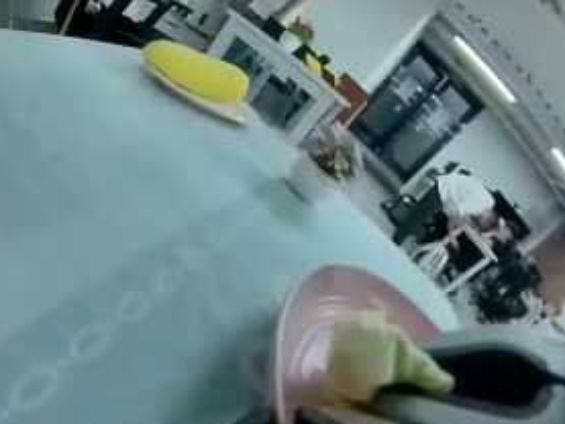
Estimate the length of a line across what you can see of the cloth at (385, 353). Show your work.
True size ≈ 3.6 cm
Edge pixels: (385, 312), (385, 388)
Size in the image = 388 - 312 = 76 px
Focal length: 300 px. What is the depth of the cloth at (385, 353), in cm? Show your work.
Distance from the camera = focal length × true size / size in the image = 300 × 3.6 / 76 = 14.2 cm
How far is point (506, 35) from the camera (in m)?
2.868
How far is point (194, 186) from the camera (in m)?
0.231
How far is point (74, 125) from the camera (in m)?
0.180
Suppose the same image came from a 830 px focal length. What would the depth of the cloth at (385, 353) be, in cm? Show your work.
Distance from the camera = focal length × true size / size in the image = 830 × 3.6 / 76 = 39.3 cm
